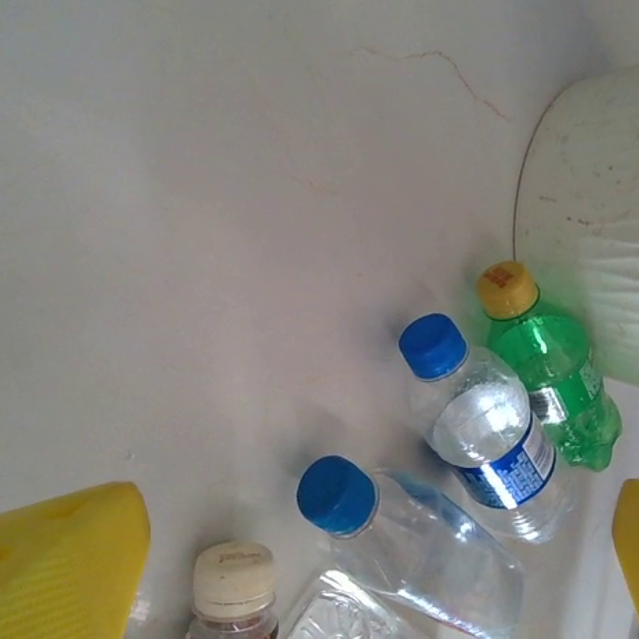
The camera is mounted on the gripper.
Query: Which vertical direction in image space decreases the gripper's distance from the bottle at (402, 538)?
Result: down
Query: left or right: which way does the yellow cap at (505, 286) go to reach the bottle?
Result: left
Query: With respect to the picture, does the bottle head down or up to reach the yellow cap at (505, 286)?
Result: up
Query: Would going 40 cm forward take the gripper's fingertips beyond the yellow cap at (505, 286)? Yes or no?
Result: Yes.
